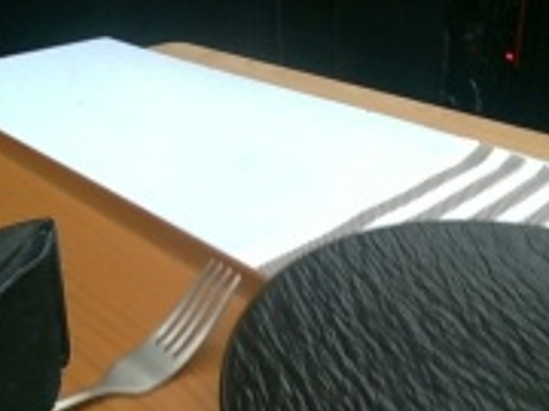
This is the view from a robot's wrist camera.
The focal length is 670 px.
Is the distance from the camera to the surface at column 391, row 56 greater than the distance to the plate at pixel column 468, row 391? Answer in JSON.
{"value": true}
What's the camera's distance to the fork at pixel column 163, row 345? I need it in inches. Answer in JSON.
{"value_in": 10.3}
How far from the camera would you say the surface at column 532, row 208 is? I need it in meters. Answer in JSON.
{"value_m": 0.374}
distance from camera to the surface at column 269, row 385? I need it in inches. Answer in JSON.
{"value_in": 8.4}
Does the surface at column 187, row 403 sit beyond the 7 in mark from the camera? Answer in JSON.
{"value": true}
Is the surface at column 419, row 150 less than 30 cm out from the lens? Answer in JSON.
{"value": false}
